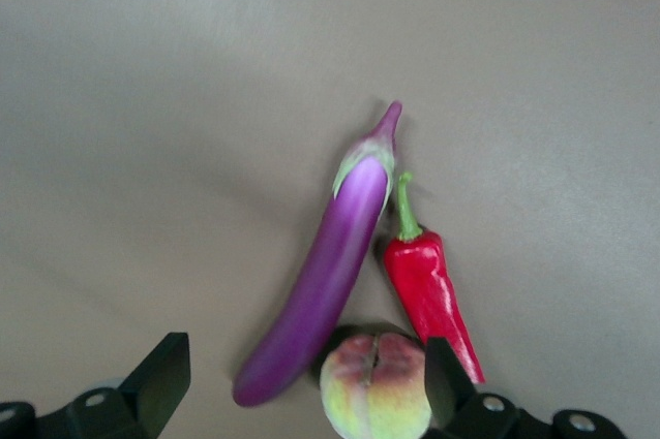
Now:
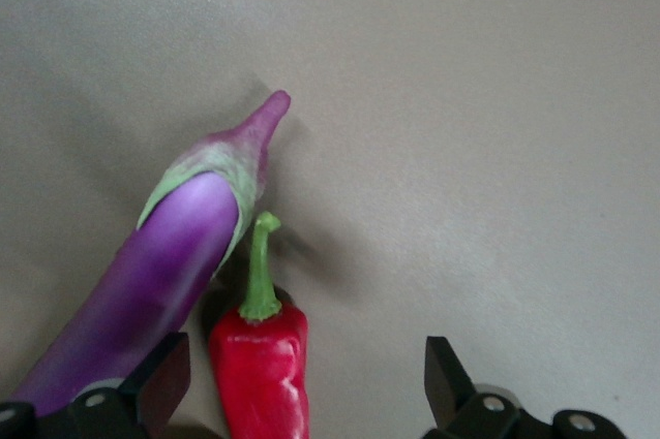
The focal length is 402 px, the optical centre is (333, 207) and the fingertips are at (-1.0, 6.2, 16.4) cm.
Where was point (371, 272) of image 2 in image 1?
[477, 201]
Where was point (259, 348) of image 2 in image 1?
[415, 255]
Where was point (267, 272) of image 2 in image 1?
[409, 208]
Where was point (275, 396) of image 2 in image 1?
[430, 282]
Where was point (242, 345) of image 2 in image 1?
[405, 255]
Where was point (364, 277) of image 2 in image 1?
[473, 205]
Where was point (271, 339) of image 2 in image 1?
[421, 248]
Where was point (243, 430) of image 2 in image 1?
[415, 307]
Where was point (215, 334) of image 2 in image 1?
[387, 252]
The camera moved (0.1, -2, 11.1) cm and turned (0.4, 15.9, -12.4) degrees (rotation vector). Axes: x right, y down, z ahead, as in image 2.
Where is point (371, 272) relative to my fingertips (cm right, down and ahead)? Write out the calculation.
Match in image 1: (477, 201)
Lens distortion: small
Without the rotation = (477, 201) rotated by (-0.4, -15.9, 12.4) degrees = (358, 222)
Parallax in y = 222 - 272 = -50 px
Pixels from centre = 222 - 207 = 15 px
Depth = (focal length * move down - pixels from centre * move ahead) / parallax = (402 * (-2) - 15 * 11.1) / (-50) = (-804 - 166.5) / (-50) = -970.5 / (-50) = 19.4 cm
Right of the camera = (x - centre x) * depth / focal length = (371 - 333) * 19.4 / 402 = 1.8 cm
Down from the camera = (y - centre y) * depth / focal length = (272 - 207) * 19.4 / 402 = 3.1 cm
From the fingertips = (right, down, depth) - fingertips = (1.8, 3.1, 19.4) - (-1.0, 6.2, 16.4) = (2.8, -3.1, 3.0) cm
If I closed now, would that point be between the fingertips? no
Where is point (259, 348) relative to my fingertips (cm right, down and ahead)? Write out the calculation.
Match in image 1: (415, 255)
Lens distortion: small
Without the rotation = (415, 255) rotated by (-0.4, -15.9, 12.4) degrees = (291, 261)
Parallax in y = 261 - 348 = -87 px
Pixels from centre = 261 - 207 = 54 px
Depth = (focal length * move down - pixels from centre * move ahead) / parallax = (402 * (-2) - 54 * 11.1) / (-87) = (-804 - 599.4) / (-87) = -1403.4 / (-87) = 16.1 cm
Right of the camera = (x - centre x) * depth / focal length = (259 - 333) * 16.1 / 402 = -3.0 cm
Down from the camera = (y - centre y) * depth / focal length = (348 - 207) * 16.1 / 402 = 5.6 cm
From the fingertips = (right, down, depth) - fingertips = (-3.0, 5.6, 16.1) - (-1.0, 6.2, 16.4) = (-2.0, -0.6, -0.3) cm
If I closed now, would that point be between the fingertips? yes
